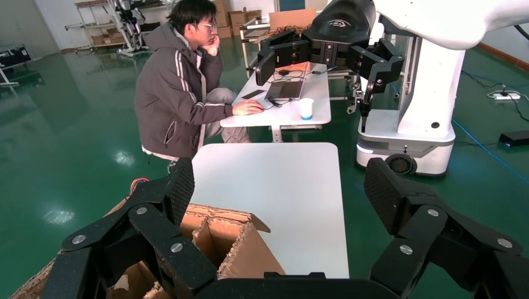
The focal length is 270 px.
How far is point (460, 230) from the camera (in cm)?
10.0
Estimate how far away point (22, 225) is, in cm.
193.5
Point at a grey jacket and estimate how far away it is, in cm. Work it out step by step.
Position in the image: (173, 111)
Endpoints: (135, 98), (219, 82)
Size in pixels = sqrt((219 - 135)^2 + (98 - 82)^2) = 86 px
True size: about 48.8 cm
Distance from the camera = focal length * true size / size in pixels = 270 * 48.8 / 86 = 153.2 cm
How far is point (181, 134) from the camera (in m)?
1.583
